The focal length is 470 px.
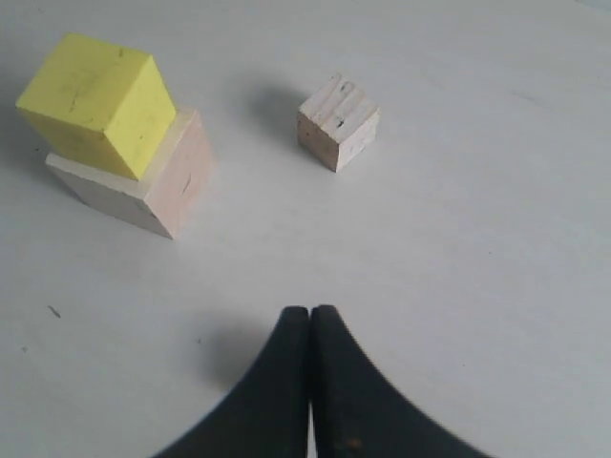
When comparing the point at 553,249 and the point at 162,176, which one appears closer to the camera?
the point at 162,176

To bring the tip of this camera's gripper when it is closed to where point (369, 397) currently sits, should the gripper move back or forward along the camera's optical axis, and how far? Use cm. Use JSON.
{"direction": "back", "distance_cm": 4.4}

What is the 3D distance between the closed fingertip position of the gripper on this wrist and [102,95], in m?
0.220

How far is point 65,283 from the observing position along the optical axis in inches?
14.76

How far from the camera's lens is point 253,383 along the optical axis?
0.082 meters

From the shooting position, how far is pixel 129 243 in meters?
0.388

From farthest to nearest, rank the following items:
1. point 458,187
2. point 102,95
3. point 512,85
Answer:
1. point 512,85
2. point 458,187
3. point 102,95

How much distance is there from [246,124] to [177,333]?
0.634 ft

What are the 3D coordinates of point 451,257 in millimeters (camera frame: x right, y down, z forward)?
(119, 38, 381)

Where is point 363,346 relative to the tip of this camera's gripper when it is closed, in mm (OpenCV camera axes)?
(43, 69, 234)

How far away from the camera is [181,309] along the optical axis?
1.202 feet

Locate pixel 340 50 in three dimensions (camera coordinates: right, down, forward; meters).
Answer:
(0.036, -0.159, 0.467)

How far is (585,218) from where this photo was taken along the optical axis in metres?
0.394

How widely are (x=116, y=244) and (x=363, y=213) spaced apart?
0.673ft

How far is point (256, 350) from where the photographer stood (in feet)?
1.161

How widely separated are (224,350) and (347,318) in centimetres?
9.5

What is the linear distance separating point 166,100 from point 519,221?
0.964 feet

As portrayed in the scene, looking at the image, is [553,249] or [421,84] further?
[421,84]

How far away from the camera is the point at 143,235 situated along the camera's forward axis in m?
0.391

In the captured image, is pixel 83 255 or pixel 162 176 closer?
pixel 162 176

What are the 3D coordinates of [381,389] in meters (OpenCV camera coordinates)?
(0.013, 0.030, 0.079)

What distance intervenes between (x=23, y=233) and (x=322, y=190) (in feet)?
0.822

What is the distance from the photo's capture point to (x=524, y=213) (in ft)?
1.299

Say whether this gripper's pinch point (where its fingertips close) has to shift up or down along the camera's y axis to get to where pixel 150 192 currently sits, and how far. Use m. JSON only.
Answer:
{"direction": "up", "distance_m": 0.046}

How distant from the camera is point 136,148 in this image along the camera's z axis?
0.993 feet

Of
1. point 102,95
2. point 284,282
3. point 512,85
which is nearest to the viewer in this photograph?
point 102,95

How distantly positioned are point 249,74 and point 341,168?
13.5cm
